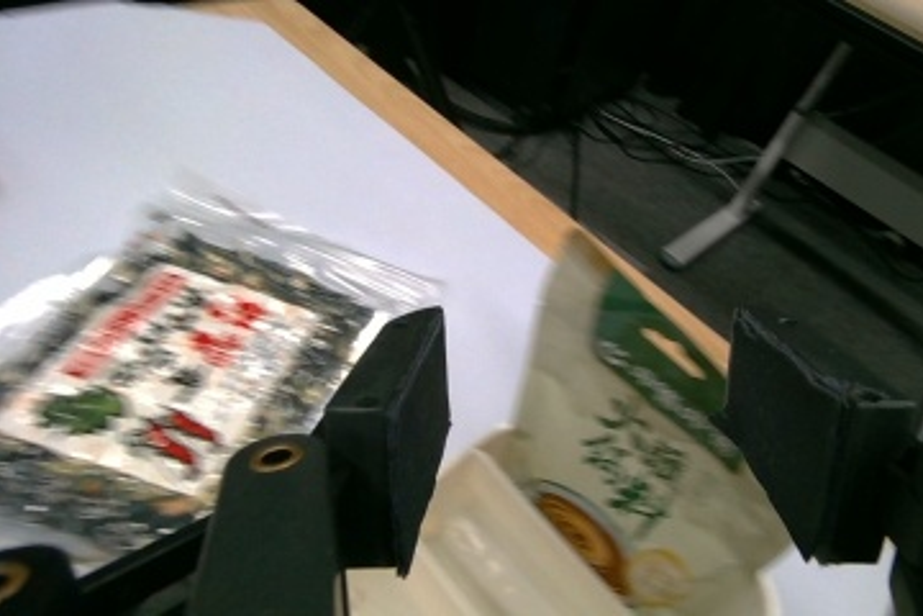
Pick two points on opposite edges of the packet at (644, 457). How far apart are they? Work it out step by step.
Actual size ≈ 12.8 cm
Edges: (534, 339), (758, 580)
Size in pixels = √((758 − 534)² + (580 − 339)²) = 329 px
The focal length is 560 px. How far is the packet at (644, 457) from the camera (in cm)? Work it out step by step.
Depth = focal length × actual size ÷ size in pixels = 560 × 12.8 ÷ 329 = 21.8 cm
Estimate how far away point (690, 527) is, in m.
0.223
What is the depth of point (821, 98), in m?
1.545
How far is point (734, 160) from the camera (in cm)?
195.2
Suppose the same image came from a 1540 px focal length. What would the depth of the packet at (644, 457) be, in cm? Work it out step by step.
Depth = focal length × actual size ÷ size in pixels = 1540 × 12.8 ÷ 329 = 59.9 cm
